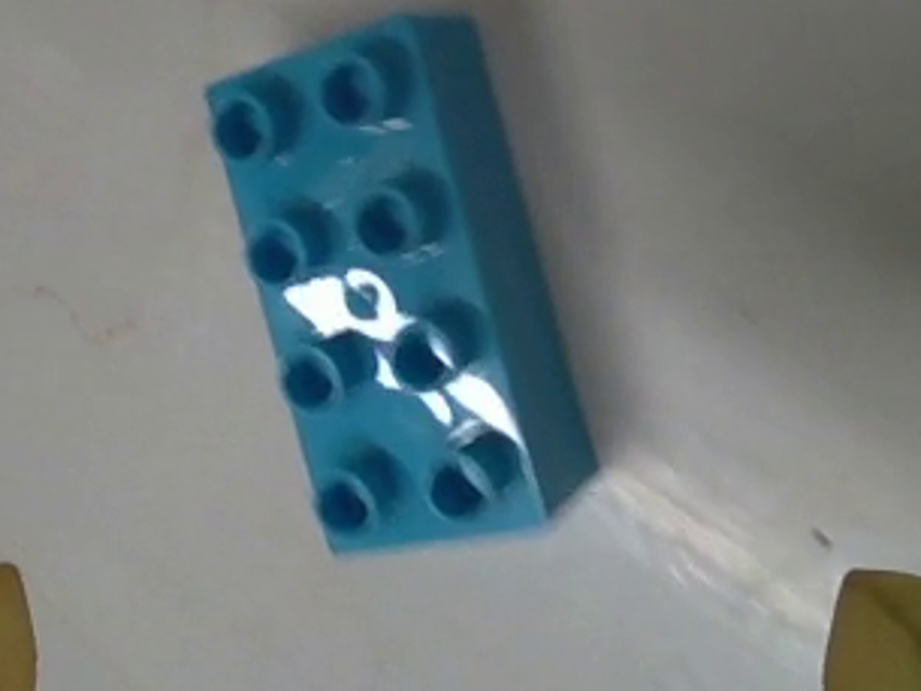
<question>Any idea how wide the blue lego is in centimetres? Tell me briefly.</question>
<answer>The blue lego is approximately 3.5cm in width.</answer>
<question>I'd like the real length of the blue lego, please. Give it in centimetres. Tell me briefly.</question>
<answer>The true length of the blue lego, not its pixel size, is 6.1cm.</answer>
